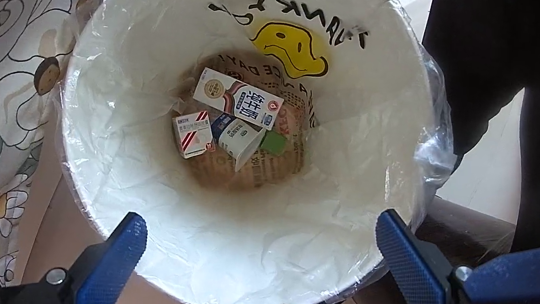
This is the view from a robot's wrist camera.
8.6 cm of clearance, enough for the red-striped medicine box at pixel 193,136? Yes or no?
Yes
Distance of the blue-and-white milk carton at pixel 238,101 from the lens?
Roughly 39.8 cm
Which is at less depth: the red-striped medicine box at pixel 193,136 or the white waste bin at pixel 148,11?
The white waste bin
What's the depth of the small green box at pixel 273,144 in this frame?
Roughly 41.7 cm
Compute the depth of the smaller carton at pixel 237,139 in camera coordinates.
Roughly 39.6 cm
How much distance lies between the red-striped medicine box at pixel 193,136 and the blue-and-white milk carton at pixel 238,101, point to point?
Roughly 8.0 cm
